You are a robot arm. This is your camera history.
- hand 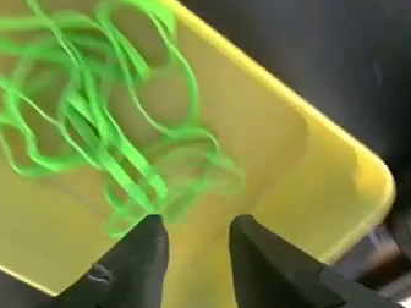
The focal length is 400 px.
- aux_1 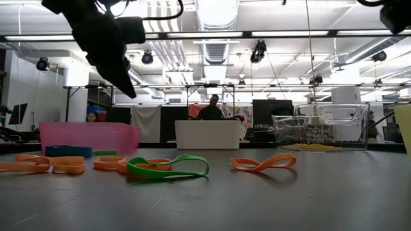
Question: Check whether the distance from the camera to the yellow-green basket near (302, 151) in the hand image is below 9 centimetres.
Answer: No

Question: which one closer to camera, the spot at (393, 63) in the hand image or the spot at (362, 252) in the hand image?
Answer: The spot at (393, 63) in the hand image

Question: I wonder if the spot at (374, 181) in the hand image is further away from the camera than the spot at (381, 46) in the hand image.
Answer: No

